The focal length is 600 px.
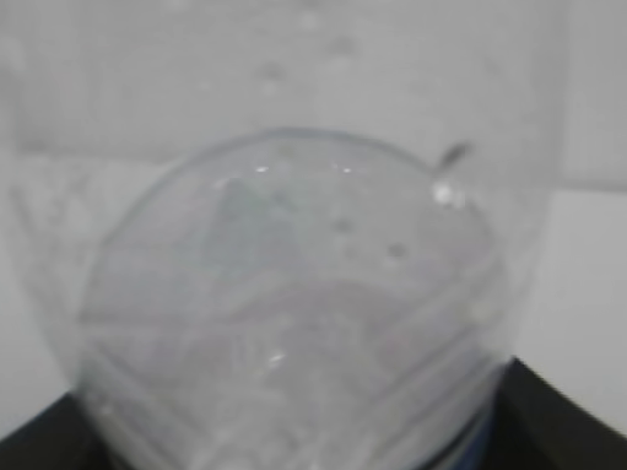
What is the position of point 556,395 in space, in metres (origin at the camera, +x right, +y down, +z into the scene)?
(0.035, 0.023, 0.088)

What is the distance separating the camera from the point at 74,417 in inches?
3.30

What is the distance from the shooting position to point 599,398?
0.287 metres

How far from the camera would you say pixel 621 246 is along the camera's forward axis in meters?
0.380

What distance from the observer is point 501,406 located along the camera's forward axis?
3.49 inches

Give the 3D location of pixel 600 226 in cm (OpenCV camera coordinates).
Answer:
(18.8, -0.6, 39.8)

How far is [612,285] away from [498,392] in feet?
0.969

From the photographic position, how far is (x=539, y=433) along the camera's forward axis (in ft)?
0.259

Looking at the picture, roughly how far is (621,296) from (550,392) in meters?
0.290

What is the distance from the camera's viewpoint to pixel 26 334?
1.081 ft

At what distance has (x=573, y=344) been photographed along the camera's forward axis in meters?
0.314

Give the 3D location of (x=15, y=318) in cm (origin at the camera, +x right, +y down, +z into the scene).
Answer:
(-16.7, 4.7, 34.0)

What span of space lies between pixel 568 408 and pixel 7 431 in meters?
0.268

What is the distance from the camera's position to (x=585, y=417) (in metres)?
0.084

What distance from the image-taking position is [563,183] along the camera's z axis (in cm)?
44.2
